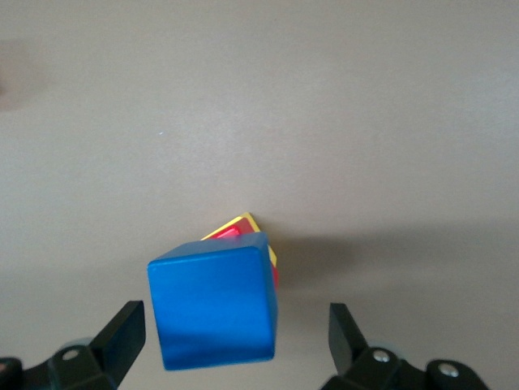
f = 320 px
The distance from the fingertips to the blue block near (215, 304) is 3.0 centimeters.
